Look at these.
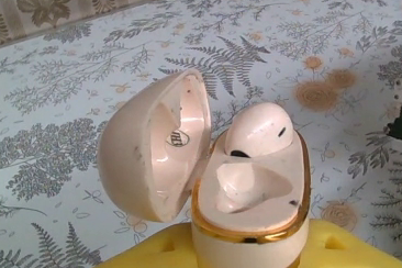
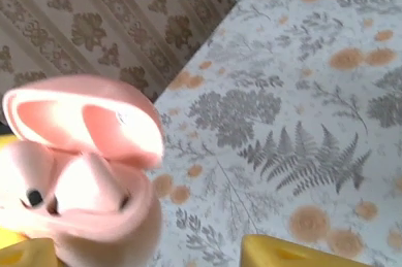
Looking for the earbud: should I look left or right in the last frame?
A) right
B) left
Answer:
B
